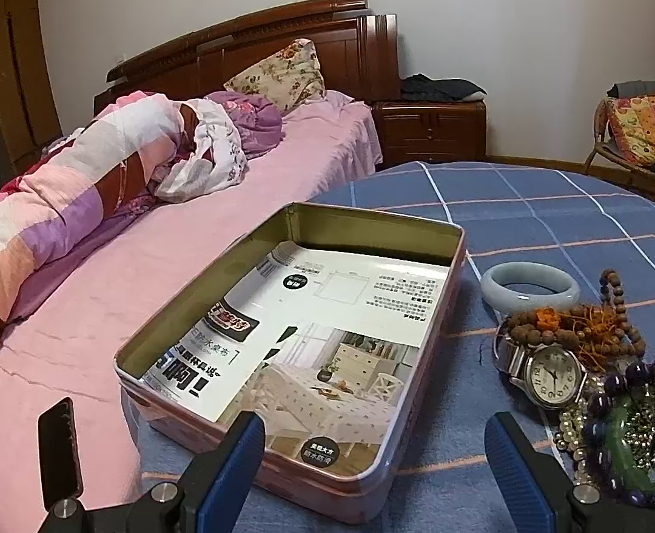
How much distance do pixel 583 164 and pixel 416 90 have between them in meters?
1.130

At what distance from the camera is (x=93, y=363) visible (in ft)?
1.552

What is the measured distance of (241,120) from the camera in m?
1.168

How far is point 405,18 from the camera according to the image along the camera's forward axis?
1.666 metres

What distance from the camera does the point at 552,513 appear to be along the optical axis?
0.177 feet

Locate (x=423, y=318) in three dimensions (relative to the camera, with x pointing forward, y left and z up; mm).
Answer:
(239, -63, -34)

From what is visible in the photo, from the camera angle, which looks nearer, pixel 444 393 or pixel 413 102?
pixel 444 393

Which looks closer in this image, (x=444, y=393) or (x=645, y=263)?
(x=444, y=393)

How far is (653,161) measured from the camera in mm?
944

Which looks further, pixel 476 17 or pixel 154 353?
pixel 476 17

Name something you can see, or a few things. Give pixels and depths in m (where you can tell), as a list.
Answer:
- pale bangle (529, 288)
- bed (139, 277): 0.652 m
- wristwatch (552, 374): 0.159 m
- open pink tin (224, 289): 0.257 m
- desk (582, 217): 0.321 m

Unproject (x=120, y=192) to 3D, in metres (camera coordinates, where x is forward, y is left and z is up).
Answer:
(0.842, 0.532, 0.204)

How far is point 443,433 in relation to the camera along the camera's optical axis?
0.169 metres

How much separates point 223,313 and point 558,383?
214 mm

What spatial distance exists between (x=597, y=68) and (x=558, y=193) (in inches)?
78.00

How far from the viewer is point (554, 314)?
17.9cm

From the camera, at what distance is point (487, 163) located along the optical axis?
0.449 meters

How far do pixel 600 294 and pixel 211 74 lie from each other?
2.137 metres
